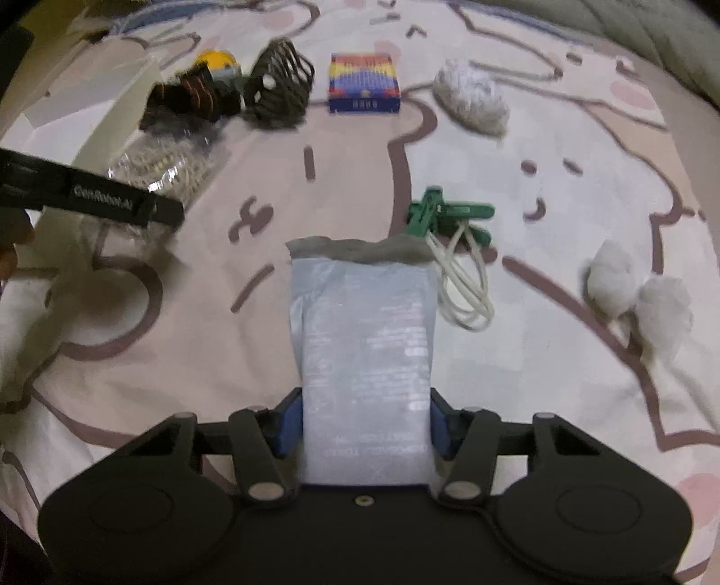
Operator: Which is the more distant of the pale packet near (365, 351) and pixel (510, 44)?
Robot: Pixel (510, 44).
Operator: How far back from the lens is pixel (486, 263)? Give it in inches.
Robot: 7.4 in.
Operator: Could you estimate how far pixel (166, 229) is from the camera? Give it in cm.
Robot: 20.4 cm.
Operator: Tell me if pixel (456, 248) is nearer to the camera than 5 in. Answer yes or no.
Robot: No.
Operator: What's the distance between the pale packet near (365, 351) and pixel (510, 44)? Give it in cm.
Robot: 41.1 cm.
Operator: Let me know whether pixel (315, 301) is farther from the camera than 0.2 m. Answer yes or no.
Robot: No.
